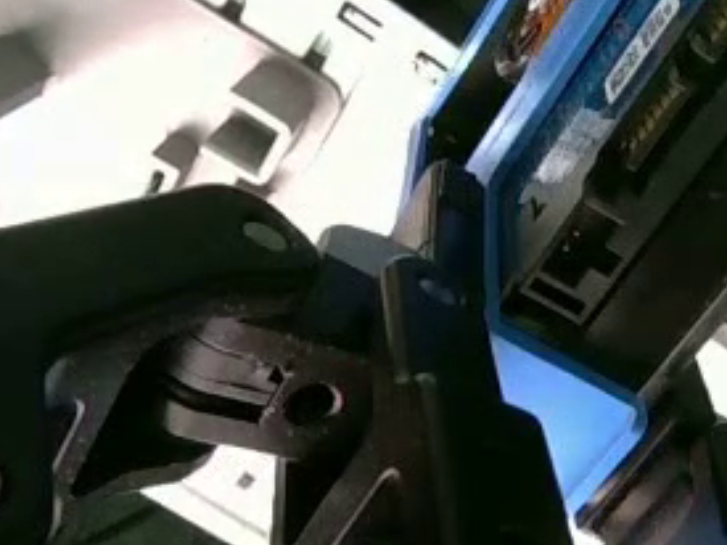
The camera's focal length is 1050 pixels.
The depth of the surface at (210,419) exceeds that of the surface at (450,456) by 21 millimeters.
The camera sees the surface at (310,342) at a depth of 108 millimeters.
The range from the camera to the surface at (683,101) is 127 millimeters.
